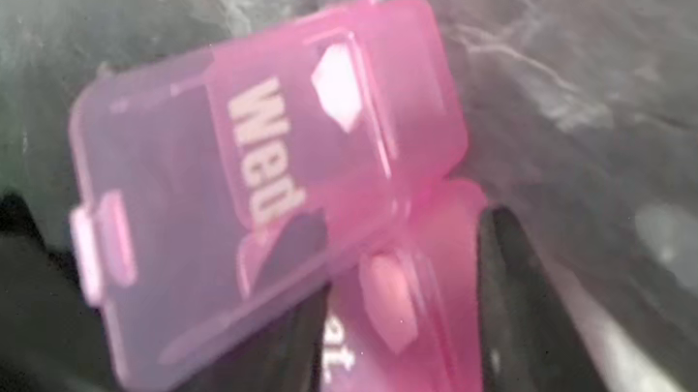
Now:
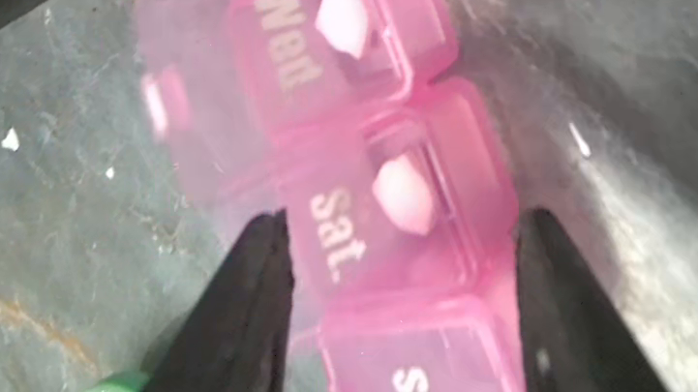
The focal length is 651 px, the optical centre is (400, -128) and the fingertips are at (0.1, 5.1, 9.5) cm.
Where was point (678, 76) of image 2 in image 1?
[621, 300]
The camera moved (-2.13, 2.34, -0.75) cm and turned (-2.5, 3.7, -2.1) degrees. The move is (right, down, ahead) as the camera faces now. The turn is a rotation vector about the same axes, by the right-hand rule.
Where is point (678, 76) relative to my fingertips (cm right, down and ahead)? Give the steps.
Match in image 1: (621, 300)
Lens distortion: small
With the camera's turn undone = (621, 300) rotated by (2.5, -3.7, 2.1) degrees = (555, 260)
Disparity in y = 260 - 76 = 184 px
Pixels from centre = 260 - (-128) = 388 px
Depth = (focal length * move down - pixels from centre * move ahead) / disparity = (651 * 2.34 - 388 * (-0.75)) / 184 = (1523.34 - (-291)) / 184 = 1814.34 / 184 = 9.9 cm
Right of the camera ≈ 4.2 cm
Down from the camera ≈ 2.9 cm
From the fingertips = (right, down, depth) - fingertips = (4.2, 2.9, 9.9) - (0.1, 5.1, 9.5) = (4.1, -2.2, 0.4) cm
Would the fingertips close on that exact spot? no
